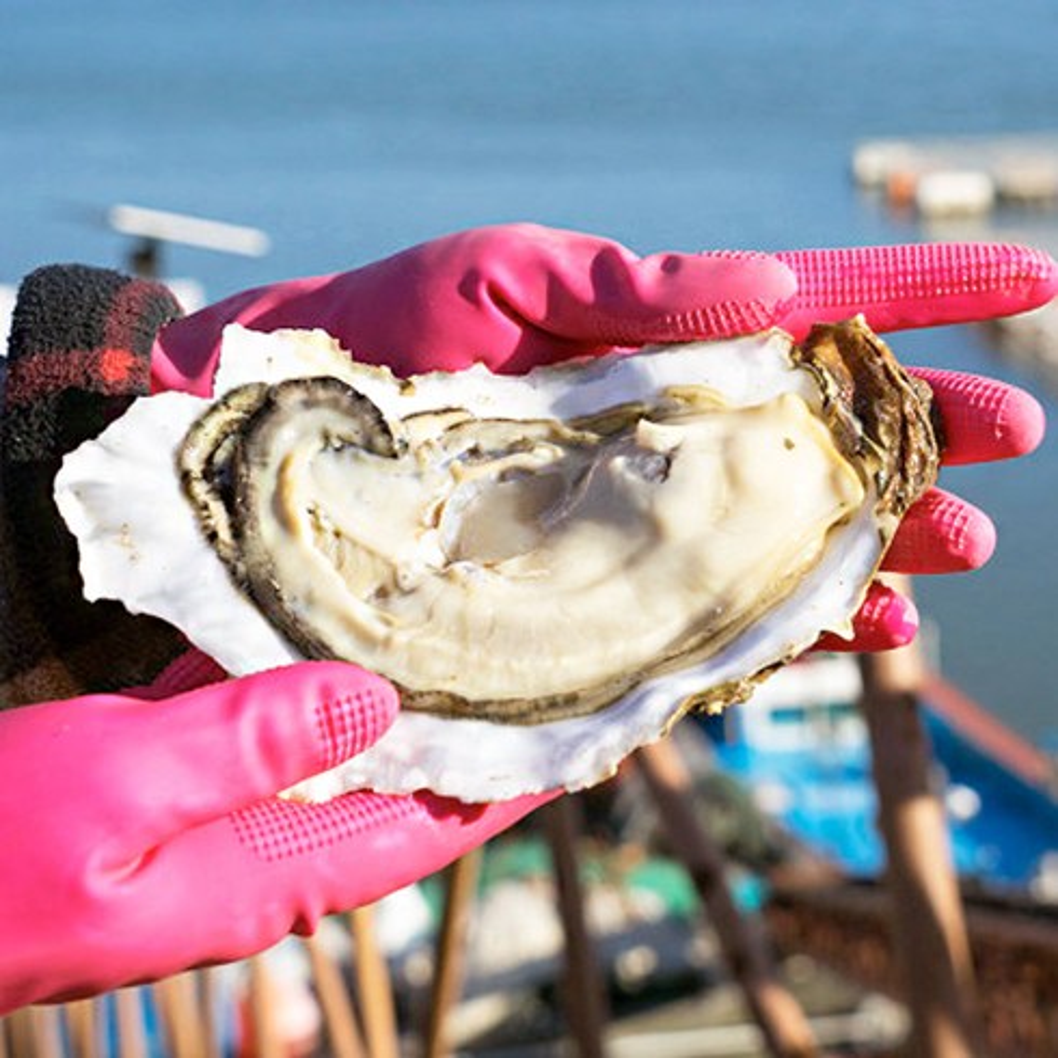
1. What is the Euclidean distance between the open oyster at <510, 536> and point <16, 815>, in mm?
About 153 mm
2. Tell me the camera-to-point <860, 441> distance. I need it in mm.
About 689 mm
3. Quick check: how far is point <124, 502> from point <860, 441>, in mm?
About 158 mm
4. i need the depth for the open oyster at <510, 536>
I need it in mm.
About 707 mm
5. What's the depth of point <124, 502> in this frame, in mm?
About 670 mm
